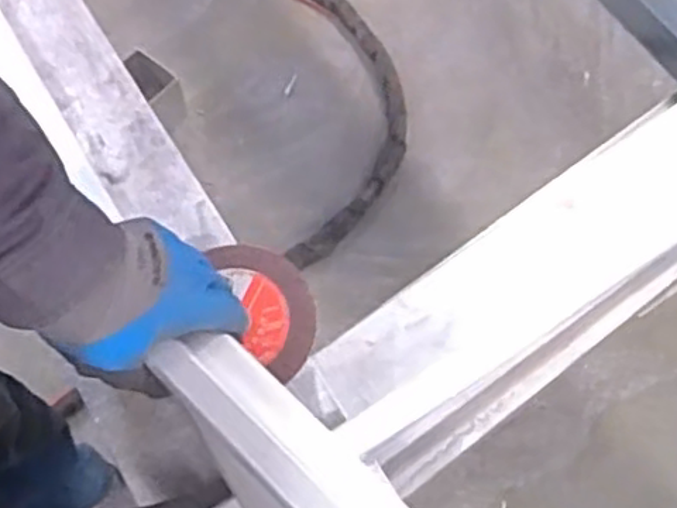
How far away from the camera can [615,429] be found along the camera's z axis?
1290 mm

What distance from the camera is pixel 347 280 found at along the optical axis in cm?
138.3

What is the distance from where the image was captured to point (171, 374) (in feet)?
1.713

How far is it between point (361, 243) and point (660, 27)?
583 millimetres

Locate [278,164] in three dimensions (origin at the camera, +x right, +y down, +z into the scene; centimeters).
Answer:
(-10.2, -15.3, 145.3)

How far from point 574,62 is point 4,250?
131.4 centimetres

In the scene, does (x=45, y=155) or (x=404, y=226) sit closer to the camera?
(x=45, y=155)

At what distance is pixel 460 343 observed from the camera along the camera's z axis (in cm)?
66.7

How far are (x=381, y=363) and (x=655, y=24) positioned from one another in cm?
62.4

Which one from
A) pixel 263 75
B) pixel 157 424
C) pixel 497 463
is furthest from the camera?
pixel 263 75

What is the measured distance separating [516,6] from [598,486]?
0.896m

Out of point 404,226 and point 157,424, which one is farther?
point 404,226

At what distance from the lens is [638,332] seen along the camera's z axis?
1.338 m

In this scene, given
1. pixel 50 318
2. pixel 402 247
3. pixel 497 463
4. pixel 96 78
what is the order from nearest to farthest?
pixel 50 318 → pixel 96 78 → pixel 497 463 → pixel 402 247

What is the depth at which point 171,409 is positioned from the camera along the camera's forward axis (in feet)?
1.964

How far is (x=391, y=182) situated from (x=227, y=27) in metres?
0.436

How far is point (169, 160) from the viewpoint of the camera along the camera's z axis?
0.680m

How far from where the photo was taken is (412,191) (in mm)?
1462

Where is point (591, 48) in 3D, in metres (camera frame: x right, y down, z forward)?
(0.476, -0.386, 1.580)

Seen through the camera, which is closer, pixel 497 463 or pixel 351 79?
pixel 497 463

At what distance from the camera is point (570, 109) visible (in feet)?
4.982

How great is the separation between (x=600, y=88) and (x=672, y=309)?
0.438 m

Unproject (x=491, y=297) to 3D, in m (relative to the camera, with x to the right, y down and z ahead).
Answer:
(0.126, 0.035, 0.694)
